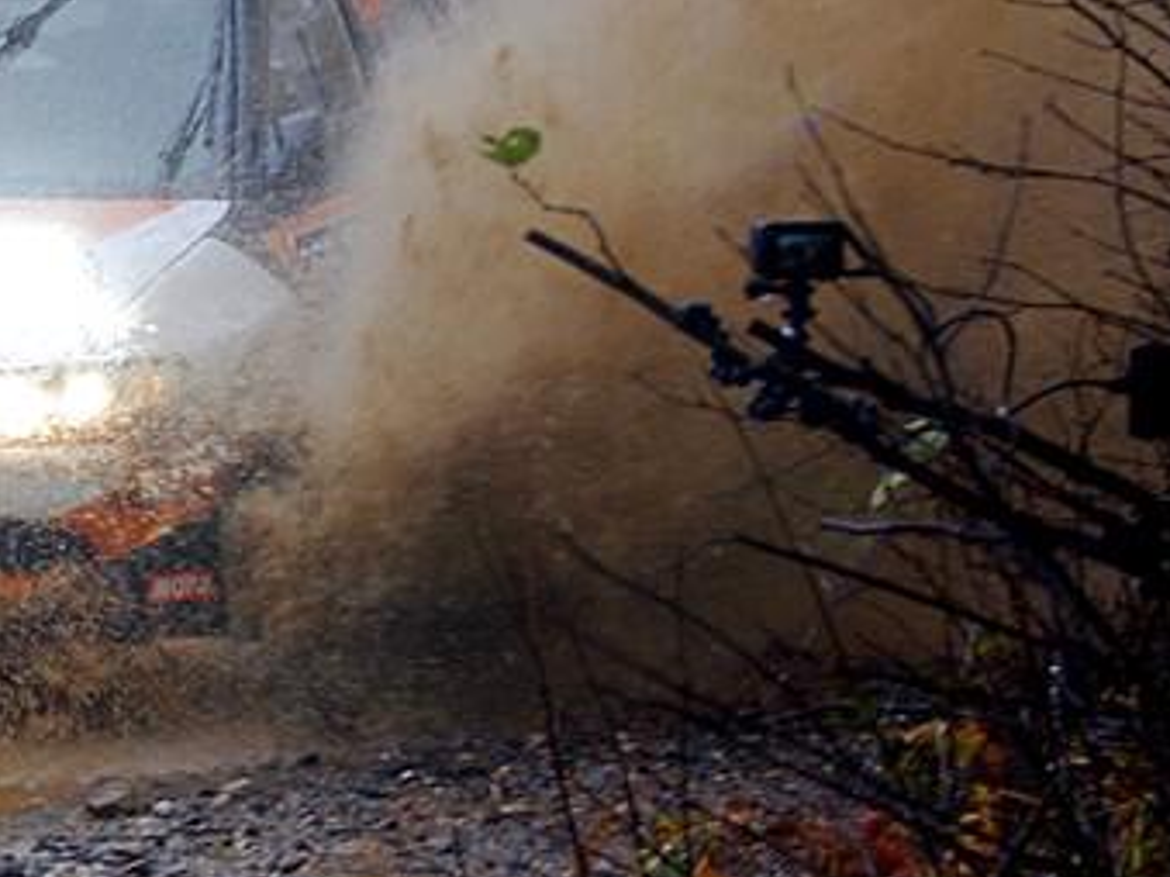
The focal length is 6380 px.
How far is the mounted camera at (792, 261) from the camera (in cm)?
634.8
